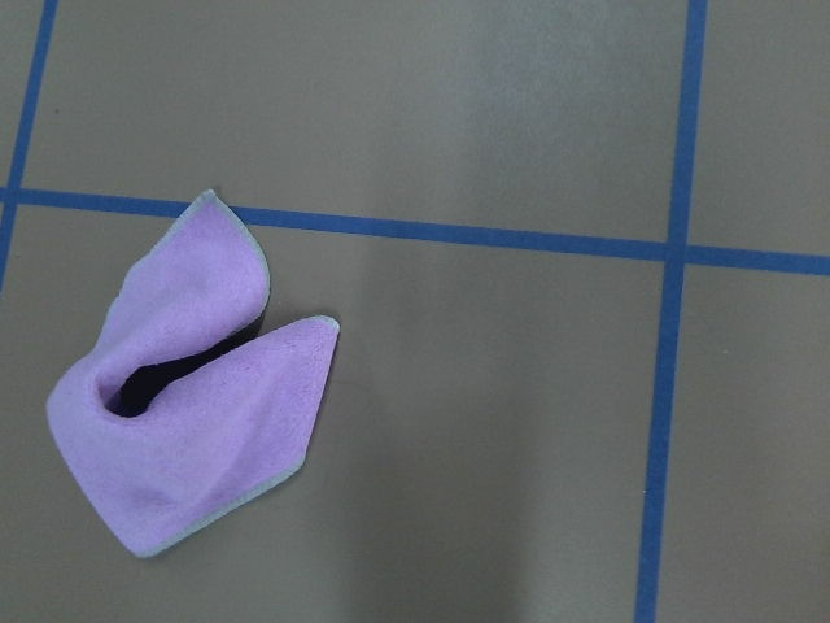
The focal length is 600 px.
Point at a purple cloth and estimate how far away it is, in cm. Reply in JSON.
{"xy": [223, 434], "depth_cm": 29.7}
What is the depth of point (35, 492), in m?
0.35
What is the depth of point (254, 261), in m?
0.34
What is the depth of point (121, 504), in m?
0.32
